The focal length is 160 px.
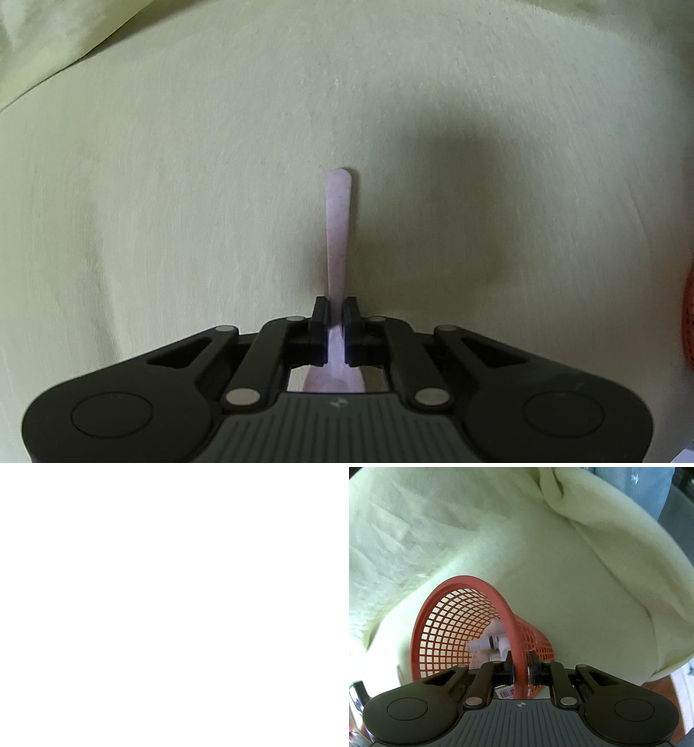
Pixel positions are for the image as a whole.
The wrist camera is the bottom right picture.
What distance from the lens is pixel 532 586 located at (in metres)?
0.342

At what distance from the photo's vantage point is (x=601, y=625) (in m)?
0.292

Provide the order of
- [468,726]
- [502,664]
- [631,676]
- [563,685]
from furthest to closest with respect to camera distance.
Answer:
[631,676], [502,664], [563,685], [468,726]

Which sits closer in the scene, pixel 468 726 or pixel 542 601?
pixel 468 726

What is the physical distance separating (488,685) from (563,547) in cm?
33.7

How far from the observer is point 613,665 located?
27.1 cm

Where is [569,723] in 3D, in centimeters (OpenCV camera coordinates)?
(1.8, 3.5, 4.2)

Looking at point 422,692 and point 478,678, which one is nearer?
point 422,692

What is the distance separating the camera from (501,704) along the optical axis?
5.5 centimetres

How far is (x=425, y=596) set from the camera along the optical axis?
0.427 meters

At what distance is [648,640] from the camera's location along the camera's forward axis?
25.5 centimetres

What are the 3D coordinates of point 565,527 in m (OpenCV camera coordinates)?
(0.118, -0.206, 0.310)

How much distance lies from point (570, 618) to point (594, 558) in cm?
14.7

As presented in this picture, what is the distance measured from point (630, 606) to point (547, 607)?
0.189 m

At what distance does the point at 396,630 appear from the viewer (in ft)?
1.486

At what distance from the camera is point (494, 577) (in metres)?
0.367

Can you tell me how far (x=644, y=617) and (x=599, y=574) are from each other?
0.142 metres
